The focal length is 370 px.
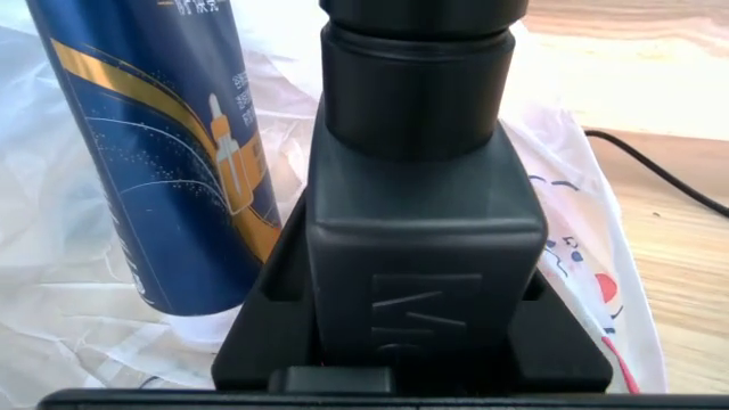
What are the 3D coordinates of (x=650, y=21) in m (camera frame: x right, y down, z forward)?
(0.260, -0.168, 0.332)

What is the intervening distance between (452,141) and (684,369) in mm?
160

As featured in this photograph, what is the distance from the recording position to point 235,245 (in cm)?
12.6

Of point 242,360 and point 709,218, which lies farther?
point 709,218

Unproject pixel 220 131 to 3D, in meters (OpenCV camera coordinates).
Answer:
(-0.043, -0.023, 0.111)

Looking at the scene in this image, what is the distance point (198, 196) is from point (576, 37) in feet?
1.274

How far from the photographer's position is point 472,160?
0.063 metres

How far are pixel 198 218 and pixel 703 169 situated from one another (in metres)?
0.379

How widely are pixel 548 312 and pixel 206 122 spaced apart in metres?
0.100

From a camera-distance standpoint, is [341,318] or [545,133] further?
[545,133]

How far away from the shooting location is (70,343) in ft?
0.500

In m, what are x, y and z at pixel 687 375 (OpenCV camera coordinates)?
(0.126, 0.066, 0.144)

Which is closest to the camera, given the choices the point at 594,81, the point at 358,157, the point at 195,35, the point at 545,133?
the point at 358,157

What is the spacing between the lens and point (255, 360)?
66mm

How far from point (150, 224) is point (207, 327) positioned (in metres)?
0.050

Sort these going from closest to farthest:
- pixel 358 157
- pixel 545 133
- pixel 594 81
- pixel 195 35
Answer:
pixel 358 157
pixel 195 35
pixel 545 133
pixel 594 81

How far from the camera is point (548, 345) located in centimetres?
7.0

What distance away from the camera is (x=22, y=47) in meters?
0.155

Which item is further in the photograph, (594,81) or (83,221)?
(594,81)

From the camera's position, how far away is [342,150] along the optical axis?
0.212 ft

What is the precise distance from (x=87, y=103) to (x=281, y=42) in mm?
118

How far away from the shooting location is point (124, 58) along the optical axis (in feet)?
0.278

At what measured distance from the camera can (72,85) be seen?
84mm
